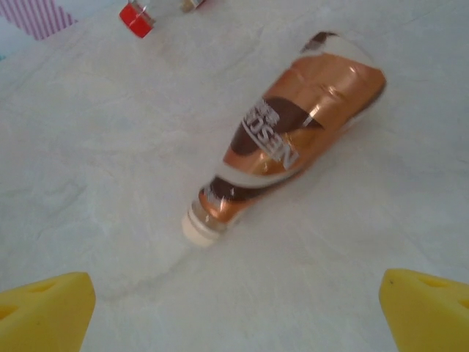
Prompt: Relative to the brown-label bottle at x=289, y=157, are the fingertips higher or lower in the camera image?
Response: lower

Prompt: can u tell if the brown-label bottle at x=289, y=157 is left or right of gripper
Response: right

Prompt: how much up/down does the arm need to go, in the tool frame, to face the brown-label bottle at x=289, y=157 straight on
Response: up by 0.8 centimetres

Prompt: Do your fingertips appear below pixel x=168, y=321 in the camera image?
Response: no

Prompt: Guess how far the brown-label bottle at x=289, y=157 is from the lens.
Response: roughly 17.0 centimetres

